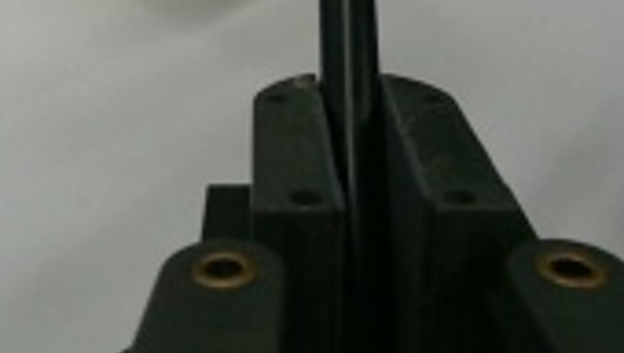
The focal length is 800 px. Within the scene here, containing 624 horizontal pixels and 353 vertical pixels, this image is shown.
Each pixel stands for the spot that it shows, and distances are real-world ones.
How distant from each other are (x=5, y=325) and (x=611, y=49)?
31.1 centimetres

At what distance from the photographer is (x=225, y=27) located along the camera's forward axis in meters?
0.345

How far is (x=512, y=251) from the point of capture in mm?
72

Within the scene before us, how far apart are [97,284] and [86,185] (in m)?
0.041

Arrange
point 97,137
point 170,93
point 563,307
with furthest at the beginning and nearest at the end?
1. point 170,93
2. point 97,137
3. point 563,307

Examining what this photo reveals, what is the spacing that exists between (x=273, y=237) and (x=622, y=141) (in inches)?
12.02

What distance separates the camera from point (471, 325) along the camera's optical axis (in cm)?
7.7

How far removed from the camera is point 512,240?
74 mm

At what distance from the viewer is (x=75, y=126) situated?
0.283 metres

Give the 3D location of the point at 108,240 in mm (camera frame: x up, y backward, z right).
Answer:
(-20, -251, -64)

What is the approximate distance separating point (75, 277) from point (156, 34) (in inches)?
5.10

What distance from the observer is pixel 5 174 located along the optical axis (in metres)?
0.261

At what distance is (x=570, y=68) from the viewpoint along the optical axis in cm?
37.9

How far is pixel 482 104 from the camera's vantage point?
1.126 ft

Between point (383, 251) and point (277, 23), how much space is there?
0.281 m

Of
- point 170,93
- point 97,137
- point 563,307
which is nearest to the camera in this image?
point 563,307

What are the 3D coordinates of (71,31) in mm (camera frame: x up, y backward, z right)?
(60, -322, -100)

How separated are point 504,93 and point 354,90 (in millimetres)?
279

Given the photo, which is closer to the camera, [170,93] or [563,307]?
[563,307]

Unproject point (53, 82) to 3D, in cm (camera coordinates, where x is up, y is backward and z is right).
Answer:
(3.6, -29.8, -9.9)

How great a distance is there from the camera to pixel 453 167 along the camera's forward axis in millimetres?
78

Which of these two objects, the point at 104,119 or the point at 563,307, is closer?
the point at 563,307
